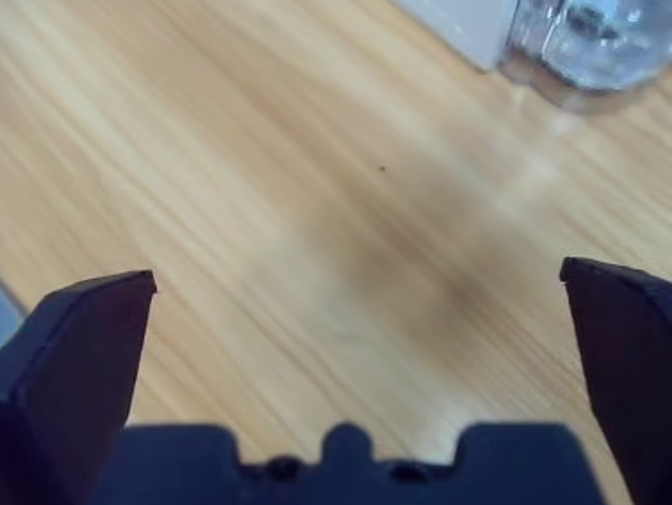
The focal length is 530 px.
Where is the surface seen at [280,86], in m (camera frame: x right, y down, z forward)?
(-0.031, -0.092, 0.307)

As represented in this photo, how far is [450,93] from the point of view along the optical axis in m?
0.29

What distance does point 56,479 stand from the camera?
0.08 m

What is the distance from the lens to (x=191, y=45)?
1.052 ft

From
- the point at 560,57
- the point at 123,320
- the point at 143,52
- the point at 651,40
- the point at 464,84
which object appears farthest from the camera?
the point at 143,52

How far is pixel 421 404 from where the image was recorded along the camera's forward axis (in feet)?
0.84

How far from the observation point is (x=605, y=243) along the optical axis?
26.3 cm

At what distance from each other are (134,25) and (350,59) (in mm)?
132

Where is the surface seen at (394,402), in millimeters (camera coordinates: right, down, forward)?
(29, 75, 258)

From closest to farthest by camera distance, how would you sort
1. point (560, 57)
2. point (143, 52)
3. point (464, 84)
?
1. point (560, 57)
2. point (464, 84)
3. point (143, 52)

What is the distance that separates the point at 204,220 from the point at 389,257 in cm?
10.4

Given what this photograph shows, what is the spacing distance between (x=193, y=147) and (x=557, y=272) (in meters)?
0.21

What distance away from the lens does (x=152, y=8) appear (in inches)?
13.01

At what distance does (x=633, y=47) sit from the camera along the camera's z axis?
0.742 ft

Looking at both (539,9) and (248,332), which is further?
(248,332)

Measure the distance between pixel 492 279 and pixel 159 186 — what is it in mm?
189

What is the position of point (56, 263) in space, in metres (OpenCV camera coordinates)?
(-0.157, 0.006, 0.300)

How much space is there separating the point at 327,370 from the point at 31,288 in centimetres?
17.4

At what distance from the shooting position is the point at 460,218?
0.906ft

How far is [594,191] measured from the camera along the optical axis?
27.0 cm

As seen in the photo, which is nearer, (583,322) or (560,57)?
(583,322)

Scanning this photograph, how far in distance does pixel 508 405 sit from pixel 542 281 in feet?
0.21

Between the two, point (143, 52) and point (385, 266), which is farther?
point (143, 52)
